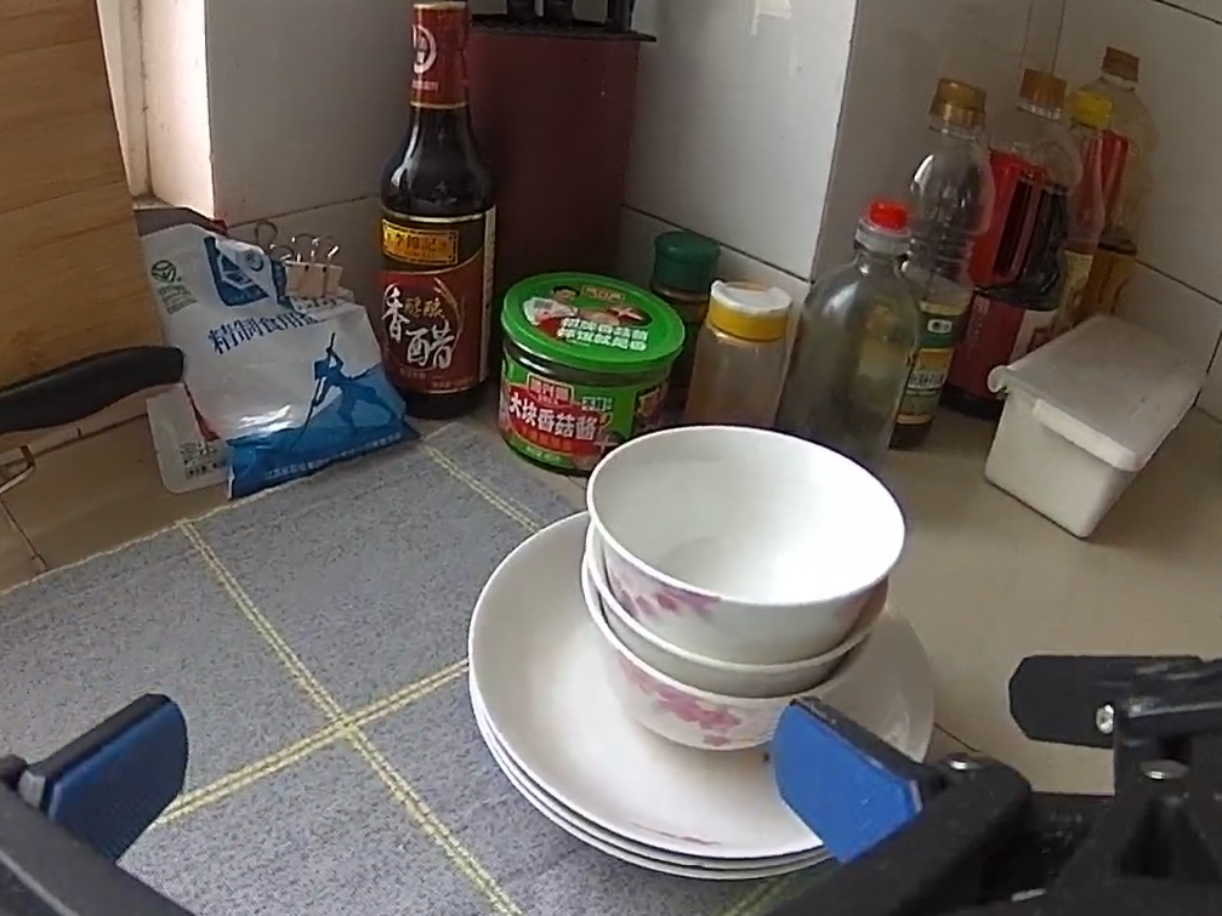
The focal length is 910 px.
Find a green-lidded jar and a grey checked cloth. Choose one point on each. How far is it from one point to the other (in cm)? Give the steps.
Green-lidded jar: pixel (587, 375), depth ≈ 46.7 cm
Grey checked cloth: pixel (273, 644), depth ≈ 38.6 cm
Offset across the image ≈ 19.4 cm
Depth offset = 46.7 - 38.6 = 8.1 cm
Distance = √(offset across the image² + depth offset²) = √(19.4² + 8.1²) = 21.0 cm
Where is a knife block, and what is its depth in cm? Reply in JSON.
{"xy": [560, 136], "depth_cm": 50.7}
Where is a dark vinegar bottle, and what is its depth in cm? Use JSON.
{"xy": [438, 257], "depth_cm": 48.6}
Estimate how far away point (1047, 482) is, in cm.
47.9
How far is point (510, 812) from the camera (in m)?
0.320
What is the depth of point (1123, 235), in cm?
60.2
